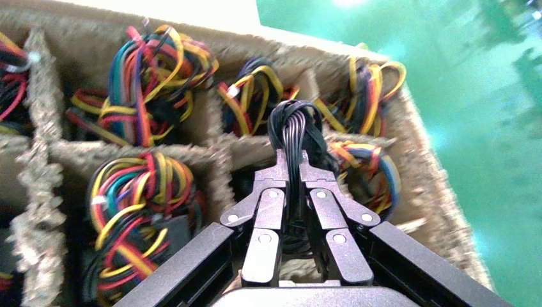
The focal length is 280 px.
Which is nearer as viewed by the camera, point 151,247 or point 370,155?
point 151,247

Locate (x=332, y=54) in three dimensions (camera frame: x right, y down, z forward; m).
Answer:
(0.051, -0.087, 0.237)

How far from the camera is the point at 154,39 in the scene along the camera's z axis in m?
0.154

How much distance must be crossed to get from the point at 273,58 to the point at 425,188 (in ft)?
0.588

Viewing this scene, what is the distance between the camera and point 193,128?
0.205 m

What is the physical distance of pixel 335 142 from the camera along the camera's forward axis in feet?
0.754

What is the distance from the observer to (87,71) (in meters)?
0.178

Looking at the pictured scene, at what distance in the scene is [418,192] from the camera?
0.259m

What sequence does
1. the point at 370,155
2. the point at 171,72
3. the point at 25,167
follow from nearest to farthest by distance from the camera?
1. the point at 25,167
2. the point at 171,72
3. the point at 370,155

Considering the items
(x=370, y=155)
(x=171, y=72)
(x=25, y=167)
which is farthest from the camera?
(x=370, y=155)

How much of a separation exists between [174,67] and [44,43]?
67 millimetres

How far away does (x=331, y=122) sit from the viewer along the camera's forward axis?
0.252 meters

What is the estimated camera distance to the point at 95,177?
14.1 cm

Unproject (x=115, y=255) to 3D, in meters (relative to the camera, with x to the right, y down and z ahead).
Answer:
(-0.076, 0.048, 0.134)

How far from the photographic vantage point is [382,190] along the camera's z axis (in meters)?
0.235

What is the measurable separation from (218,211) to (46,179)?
0.090 meters

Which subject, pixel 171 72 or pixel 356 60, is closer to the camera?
pixel 171 72

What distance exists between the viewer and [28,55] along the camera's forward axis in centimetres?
14.2

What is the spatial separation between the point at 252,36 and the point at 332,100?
114 millimetres

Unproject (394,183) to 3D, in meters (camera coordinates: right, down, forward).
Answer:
(0.096, 0.022, 0.219)

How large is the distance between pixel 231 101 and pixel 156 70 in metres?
0.052

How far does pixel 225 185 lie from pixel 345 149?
0.103m

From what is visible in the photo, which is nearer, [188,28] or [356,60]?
[188,28]
